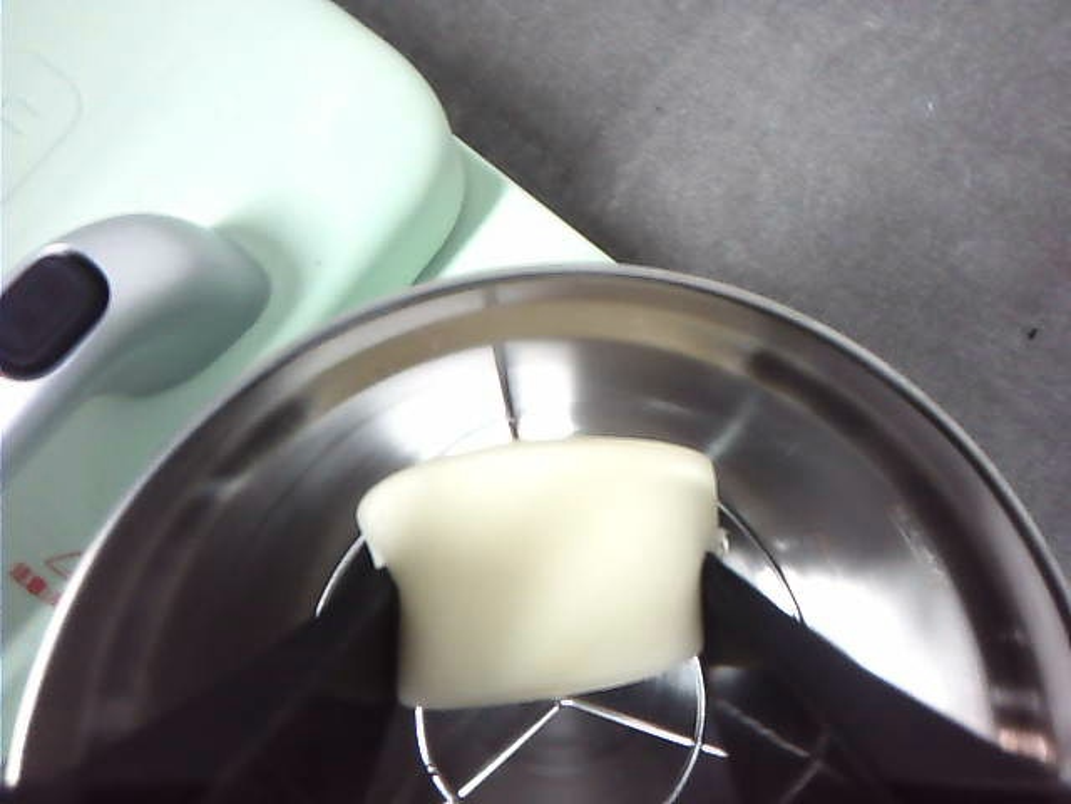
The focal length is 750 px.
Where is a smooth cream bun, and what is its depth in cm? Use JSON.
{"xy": [546, 560], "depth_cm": 10.1}
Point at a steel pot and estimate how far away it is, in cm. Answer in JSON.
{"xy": [871, 501], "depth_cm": 12.4}
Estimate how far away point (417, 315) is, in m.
0.114
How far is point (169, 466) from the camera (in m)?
0.106
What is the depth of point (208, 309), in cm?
15.0
